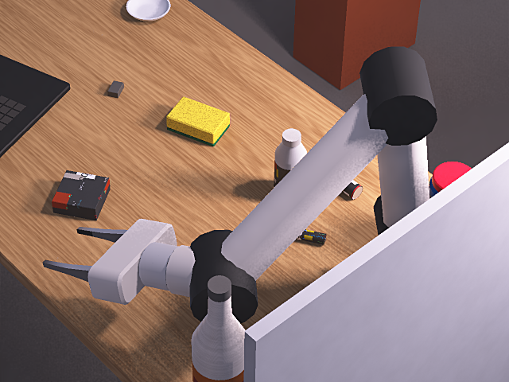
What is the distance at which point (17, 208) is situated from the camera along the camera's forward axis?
84.95 inches

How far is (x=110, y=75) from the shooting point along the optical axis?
239.3cm

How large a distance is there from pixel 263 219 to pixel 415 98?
25.9 centimetres

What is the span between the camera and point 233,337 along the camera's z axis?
67.22 inches

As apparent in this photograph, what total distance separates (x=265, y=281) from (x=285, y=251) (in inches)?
2.76

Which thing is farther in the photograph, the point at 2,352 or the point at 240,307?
the point at 2,352

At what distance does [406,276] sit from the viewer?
1.712m

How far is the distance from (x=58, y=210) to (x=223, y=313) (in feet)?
1.830

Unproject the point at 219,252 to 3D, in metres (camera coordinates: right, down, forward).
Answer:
(-0.047, 0.083, 1.780)

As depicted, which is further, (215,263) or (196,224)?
(196,224)

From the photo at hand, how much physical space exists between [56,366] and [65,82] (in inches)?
31.52

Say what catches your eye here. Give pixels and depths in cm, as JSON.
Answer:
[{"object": "box", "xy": [81, 195], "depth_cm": 214.2}, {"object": "block", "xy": [115, 89], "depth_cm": 234.6}]

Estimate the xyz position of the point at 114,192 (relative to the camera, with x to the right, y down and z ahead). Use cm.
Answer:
(-23.2, 0.2, 218.7)

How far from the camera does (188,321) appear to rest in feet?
6.560

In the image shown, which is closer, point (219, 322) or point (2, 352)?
point (219, 322)

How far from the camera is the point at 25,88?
7.697 feet

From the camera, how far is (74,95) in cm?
235.4

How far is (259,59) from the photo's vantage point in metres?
2.429
